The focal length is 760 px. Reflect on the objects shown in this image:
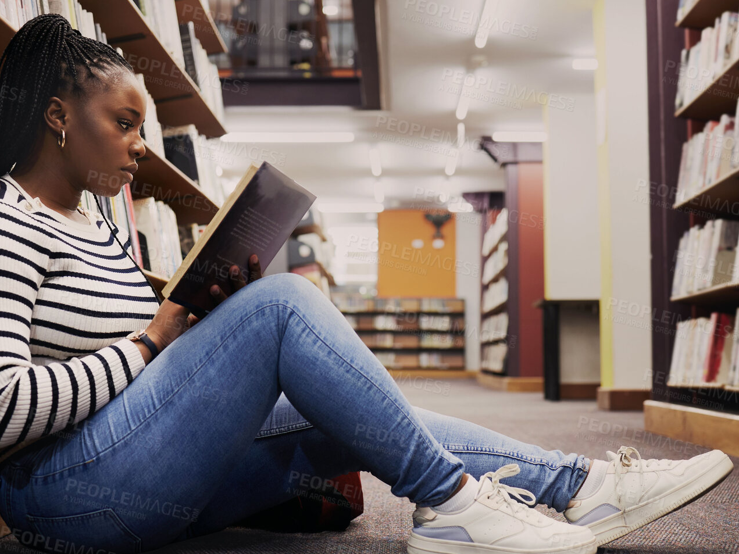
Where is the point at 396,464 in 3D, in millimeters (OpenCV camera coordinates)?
(35, 246, 998)

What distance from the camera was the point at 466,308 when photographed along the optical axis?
11191 millimetres

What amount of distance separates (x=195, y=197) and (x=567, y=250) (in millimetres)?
4155

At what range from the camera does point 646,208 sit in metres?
4.37

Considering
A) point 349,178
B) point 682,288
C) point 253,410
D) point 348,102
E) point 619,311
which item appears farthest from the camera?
point 349,178

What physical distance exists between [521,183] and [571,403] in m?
2.85

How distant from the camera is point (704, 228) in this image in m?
2.73

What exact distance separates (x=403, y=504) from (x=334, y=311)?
74 cm

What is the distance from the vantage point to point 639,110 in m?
4.41

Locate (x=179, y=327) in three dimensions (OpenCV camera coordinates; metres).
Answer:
(-0.26, 0.07, 1.08)

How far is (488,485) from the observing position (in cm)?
106

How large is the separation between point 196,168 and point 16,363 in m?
1.62

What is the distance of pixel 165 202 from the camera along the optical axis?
2.43m

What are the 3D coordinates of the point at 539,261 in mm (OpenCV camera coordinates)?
(1631, -150, 7222)

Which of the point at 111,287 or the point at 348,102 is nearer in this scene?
the point at 111,287

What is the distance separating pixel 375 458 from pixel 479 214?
34.3 feet

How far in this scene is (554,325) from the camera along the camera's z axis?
5.58 m

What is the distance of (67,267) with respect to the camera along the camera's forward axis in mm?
1034

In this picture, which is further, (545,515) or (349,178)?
(349,178)

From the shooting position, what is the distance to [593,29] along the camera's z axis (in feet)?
16.2

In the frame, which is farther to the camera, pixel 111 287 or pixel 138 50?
pixel 138 50

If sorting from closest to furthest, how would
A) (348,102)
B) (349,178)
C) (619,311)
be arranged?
(619,311)
(348,102)
(349,178)

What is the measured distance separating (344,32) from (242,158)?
1.78m
